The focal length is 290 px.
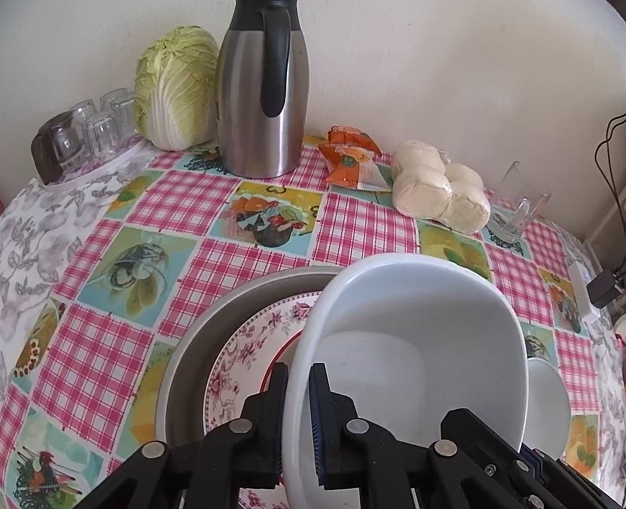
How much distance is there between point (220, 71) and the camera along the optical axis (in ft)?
0.979

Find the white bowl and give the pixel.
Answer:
(411, 339)

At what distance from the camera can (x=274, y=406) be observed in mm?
76

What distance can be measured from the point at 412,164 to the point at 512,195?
166 mm

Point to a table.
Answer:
(180, 200)

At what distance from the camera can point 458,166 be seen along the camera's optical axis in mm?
376

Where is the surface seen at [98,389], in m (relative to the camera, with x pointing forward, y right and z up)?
(0.182, -0.196, -0.116)

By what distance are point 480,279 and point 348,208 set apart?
10.75 inches

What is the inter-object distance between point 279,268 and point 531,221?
0.405 metres

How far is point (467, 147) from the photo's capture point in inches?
19.11

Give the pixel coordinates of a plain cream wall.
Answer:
(430, 61)

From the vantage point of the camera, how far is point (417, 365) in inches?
5.55

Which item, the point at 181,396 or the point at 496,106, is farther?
the point at 496,106

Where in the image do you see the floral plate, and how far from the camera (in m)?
(244, 353), 0.188 m

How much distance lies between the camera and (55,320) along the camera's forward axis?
8.40 inches

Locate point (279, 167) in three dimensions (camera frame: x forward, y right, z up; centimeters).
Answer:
(39.6, -4.6, 12.7)

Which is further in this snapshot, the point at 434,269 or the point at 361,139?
the point at 361,139

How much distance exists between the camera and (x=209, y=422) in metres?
0.143

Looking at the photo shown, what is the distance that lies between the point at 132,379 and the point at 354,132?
17.79 inches

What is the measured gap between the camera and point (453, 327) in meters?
0.125

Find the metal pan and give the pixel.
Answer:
(194, 339)

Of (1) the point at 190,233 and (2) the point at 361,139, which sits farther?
(2) the point at 361,139
